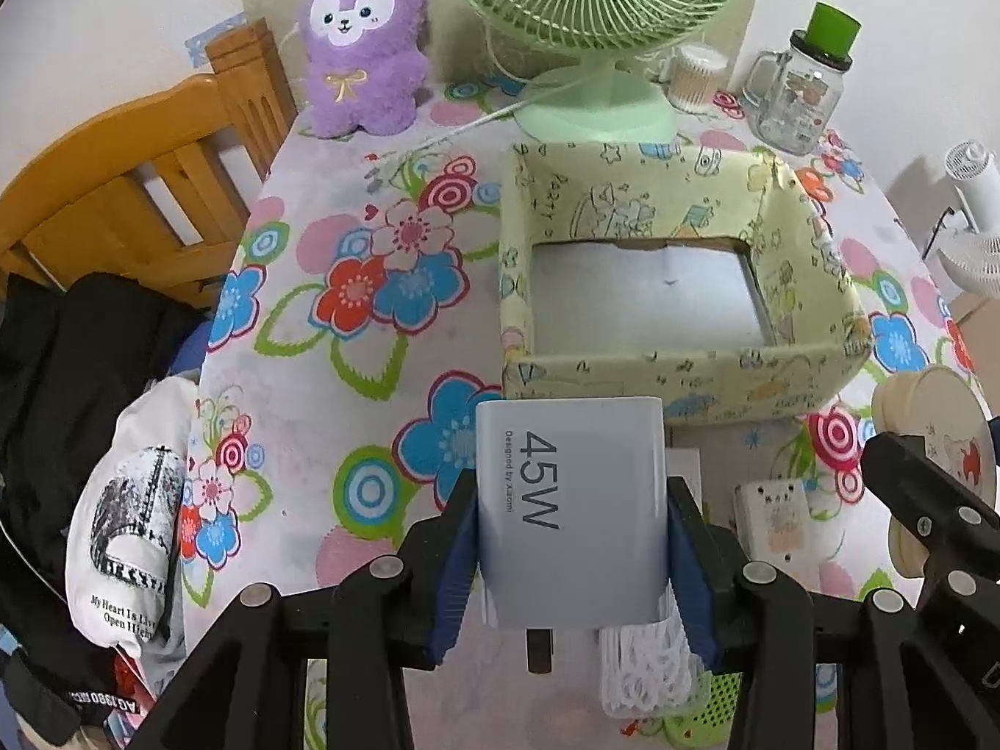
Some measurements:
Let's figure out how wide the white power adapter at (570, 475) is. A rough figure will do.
0.04 m.
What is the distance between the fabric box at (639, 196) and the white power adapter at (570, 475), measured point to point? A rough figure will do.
0.24 m.
